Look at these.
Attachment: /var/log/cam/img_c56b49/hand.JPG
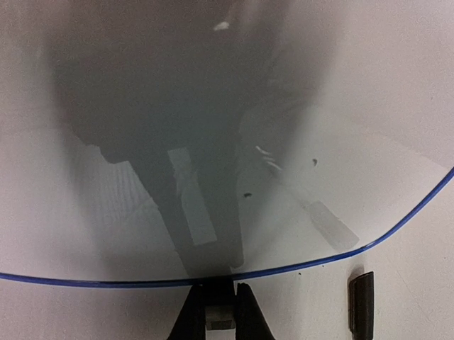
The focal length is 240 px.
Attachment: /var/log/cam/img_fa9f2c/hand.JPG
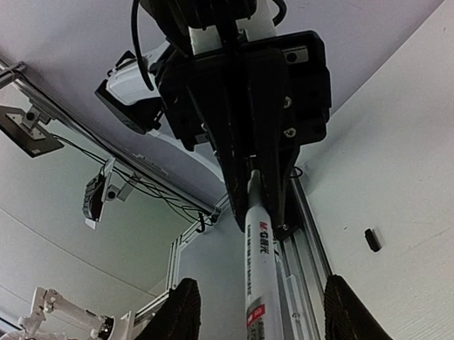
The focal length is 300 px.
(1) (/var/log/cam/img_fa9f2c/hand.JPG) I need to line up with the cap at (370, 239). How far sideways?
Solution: Should be 175mm right.
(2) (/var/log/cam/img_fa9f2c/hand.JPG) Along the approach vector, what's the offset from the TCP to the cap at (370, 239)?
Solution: About 266mm.
